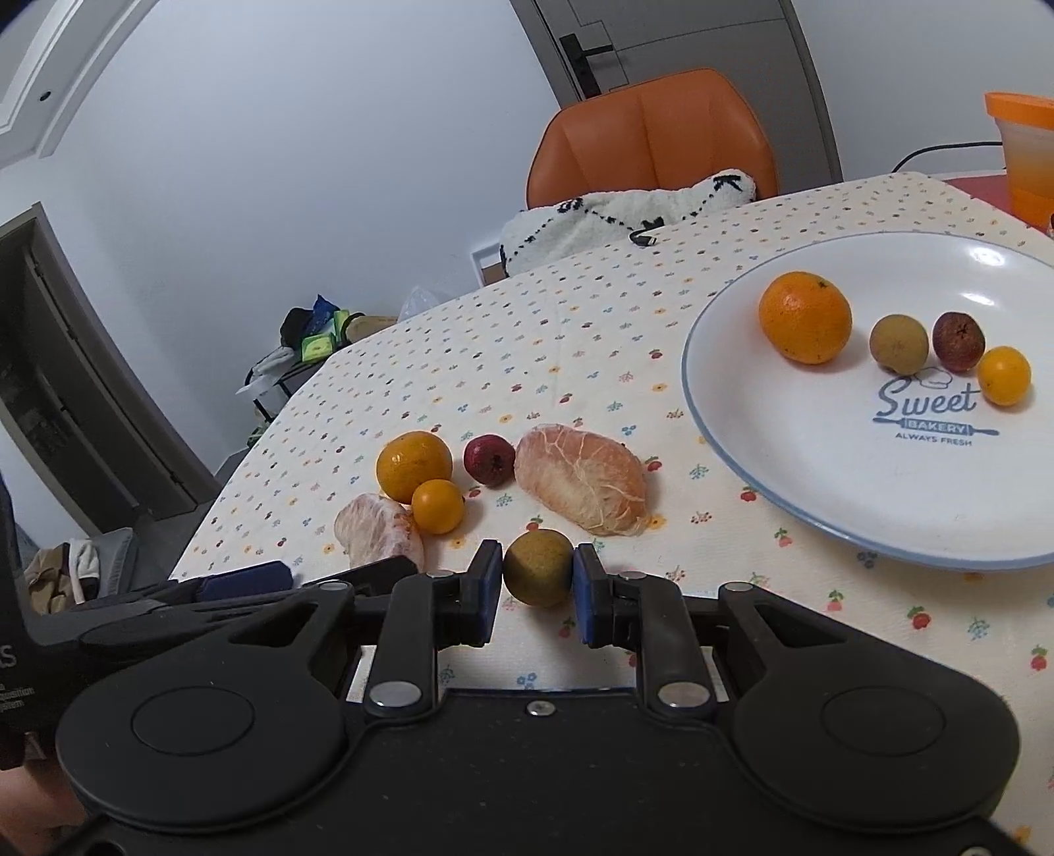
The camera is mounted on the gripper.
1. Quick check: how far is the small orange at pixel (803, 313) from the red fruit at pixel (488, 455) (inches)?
6.1 in
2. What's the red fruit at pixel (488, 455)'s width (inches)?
0.9 in
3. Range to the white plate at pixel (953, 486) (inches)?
4.9 in
